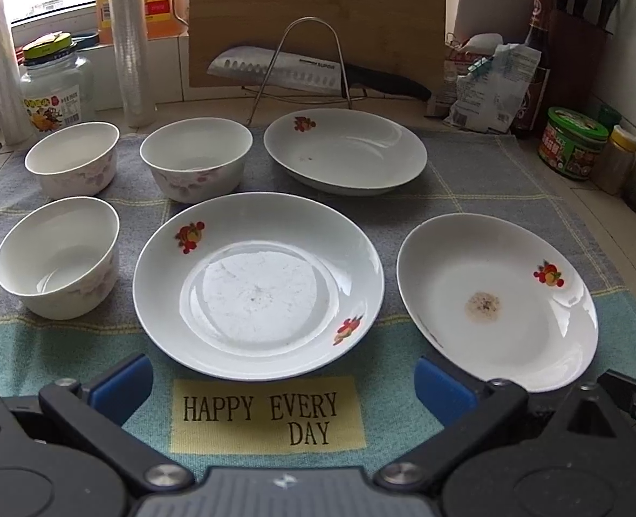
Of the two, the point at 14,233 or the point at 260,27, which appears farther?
the point at 260,27

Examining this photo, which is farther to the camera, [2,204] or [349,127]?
[349,127]

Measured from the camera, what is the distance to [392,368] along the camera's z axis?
26.8 cm

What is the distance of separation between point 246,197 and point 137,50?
294 mm

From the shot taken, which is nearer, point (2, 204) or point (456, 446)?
point (456, 446)

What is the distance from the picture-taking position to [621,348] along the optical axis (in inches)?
11.34

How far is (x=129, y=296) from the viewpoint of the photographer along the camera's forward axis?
0.290 metres

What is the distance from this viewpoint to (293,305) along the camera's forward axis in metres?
0.293

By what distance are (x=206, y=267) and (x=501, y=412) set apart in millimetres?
266

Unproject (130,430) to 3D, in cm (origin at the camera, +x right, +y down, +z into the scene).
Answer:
(-11.4, 10.8, 21.3)

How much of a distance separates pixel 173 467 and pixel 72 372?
0.228m

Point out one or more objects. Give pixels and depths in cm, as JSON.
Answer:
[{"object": "towel", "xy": [477, 168], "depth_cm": 48.1}]

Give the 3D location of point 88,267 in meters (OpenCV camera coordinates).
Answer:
(-0.189, 0.007, 0.293)

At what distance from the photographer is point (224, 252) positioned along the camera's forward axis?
1.065ft

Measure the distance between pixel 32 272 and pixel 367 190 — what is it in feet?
1.004

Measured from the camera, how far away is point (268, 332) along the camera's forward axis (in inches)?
10.78

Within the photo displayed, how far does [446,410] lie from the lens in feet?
0.377

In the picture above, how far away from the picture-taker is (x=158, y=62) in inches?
20.28
